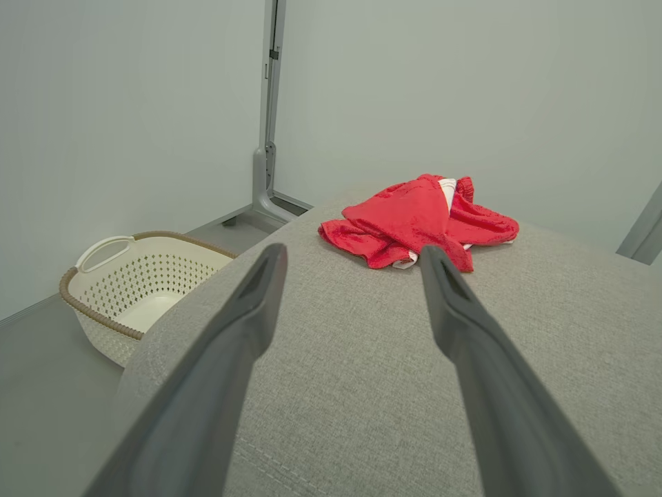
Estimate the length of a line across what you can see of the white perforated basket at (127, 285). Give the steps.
Physical span ≈ 24.2 cm
Endpoints: (84, 329), (179, 234)
Apparent span = sqrt((179 - 84)^2 + (329 - 234)^2) = 134 px
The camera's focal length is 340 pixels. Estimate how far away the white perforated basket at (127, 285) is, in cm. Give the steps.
Depth = focal length * physical span / apparent span = 340 * 24.2 / 134 = 61.4 cm
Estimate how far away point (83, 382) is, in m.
0.537
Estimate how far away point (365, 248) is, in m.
0.351
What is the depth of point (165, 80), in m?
0.636
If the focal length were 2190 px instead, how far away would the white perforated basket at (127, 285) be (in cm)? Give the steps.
Depth = focal length * physical span / apparent span = 2190 * 24.2 / 134 = 395.5 cm
